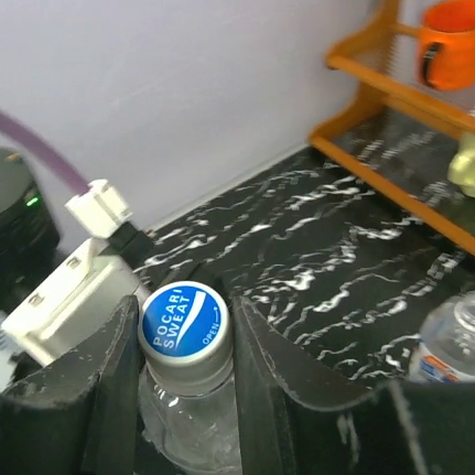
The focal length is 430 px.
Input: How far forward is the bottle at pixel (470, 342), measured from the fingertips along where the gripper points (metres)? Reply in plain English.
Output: The approach depth from the fingertips to the bottle at pixel (470, 342) is about 0.086 metres.
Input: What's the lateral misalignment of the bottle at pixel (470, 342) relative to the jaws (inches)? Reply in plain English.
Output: The off-center distance of the bottle at pixel (470, 342) from the gripper centerline is 9.0 inches right.
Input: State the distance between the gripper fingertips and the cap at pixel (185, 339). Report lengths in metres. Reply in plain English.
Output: The straight-line distance between the gripper tips and the cap at pixel (185, 339) is 0.026 metres.
